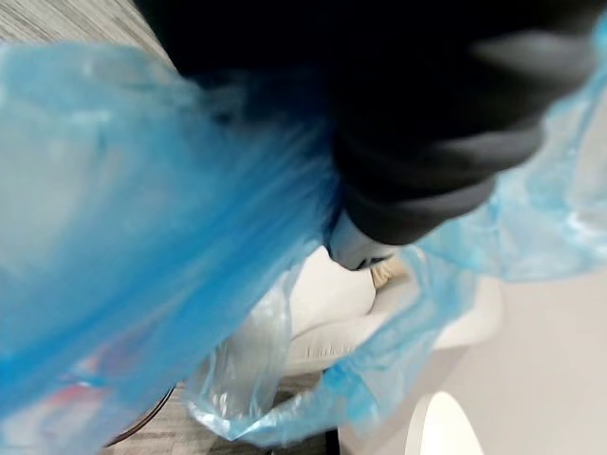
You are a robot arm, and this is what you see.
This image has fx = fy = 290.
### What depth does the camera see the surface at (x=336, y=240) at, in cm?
10.4

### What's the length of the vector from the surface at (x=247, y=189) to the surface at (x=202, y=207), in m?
0.024

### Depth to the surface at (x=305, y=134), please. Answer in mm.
97

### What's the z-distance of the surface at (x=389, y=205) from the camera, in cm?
6.7

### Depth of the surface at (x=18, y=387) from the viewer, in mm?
142

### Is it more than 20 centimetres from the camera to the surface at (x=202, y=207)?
Nope

